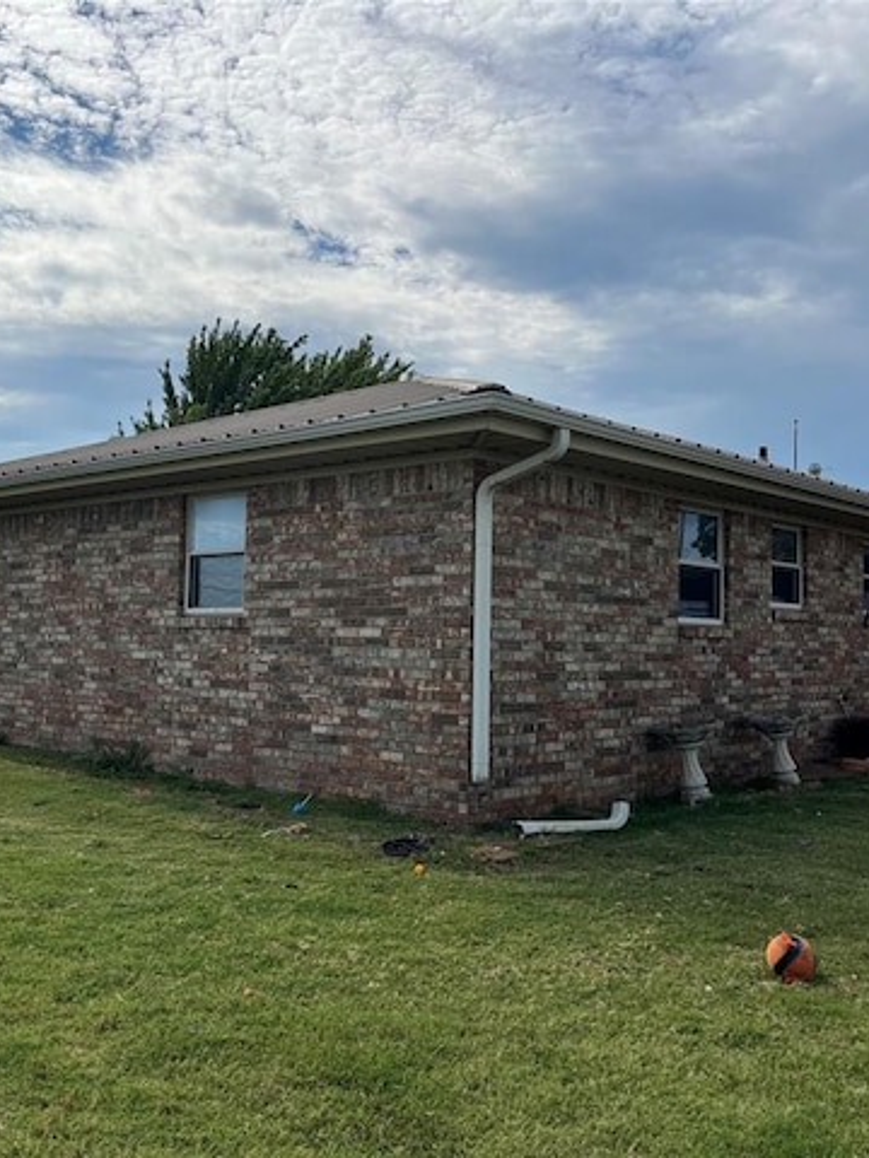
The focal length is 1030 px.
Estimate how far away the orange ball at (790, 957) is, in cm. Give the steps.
Edge pixels: (787, 931), (787, 984)
Physical size ≈ 22.3 cm
Apparent size = 984 − 931 = 53 px
Distance from the camera = focal length × physical size ÷ apparent size = 1030 × 22.3 ÷ 53 = 433.4 cm
